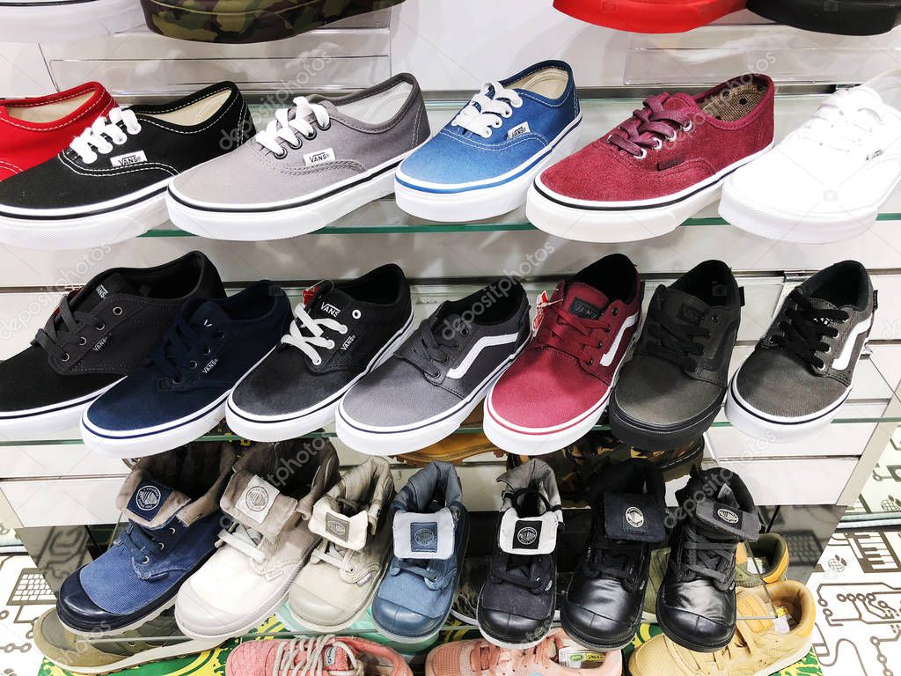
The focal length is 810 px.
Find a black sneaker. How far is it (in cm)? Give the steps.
Position in the image: (678, 362)
Endpoints: (642, 448), (721, 262)
Span in pixels = √((721 − 642)² + (448 − 262)²) = 202 px
Physical span ≈ 19.0 cm
Distance from the camera = focal length × physical span / span in pixels = 810 × 19.0 / 202 = 76.2 cm
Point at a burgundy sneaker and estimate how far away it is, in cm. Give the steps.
Position in the image: (655, 165)
Endpoints: (535, 226), (772, 102)
Span in pixels = √((772 − 535)² + (226 − 102)²) = 267 px
Physical span ≈ 22.8 cm
Distance from the camera = focal length × physical span / span in pixels = 810 × 22.8 / 267 = 69.2 cm
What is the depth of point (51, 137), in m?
0.714
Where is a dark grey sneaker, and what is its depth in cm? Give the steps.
Position in the image: (436, 372)
Endpoints: (349, 446), (524, 295)
Span in pixels = √((524 − 349)² + (446 − 295)²) = 231 px
Physical span ≈ 22.4 cm
Distance from the camera = focal length × physical span / span in pixels = 810 × 22.4 / 231 = 78.5 cm
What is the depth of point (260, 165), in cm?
68.1
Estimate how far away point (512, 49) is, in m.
0.804
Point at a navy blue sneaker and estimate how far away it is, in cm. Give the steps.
Position in the image: (187, 375)
Endpoints: (98, 451), (283, 292)
Span in pixels = √((283 − 98)² + (451 − 292)²) = 244 px
Physical span ≈ 23.2 cm
Distance from the camera = focal length × physical span / span in pixels = 810 × 23.2 / 244 = 77.0 cm
